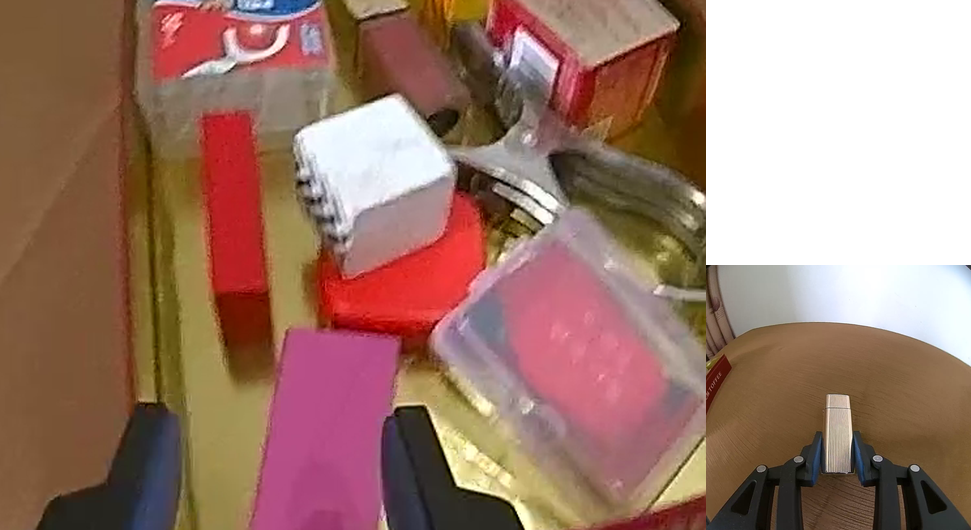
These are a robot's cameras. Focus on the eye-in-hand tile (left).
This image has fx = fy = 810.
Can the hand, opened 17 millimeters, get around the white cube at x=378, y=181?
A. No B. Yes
A
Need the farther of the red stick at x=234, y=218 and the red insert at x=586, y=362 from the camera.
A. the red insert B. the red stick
B
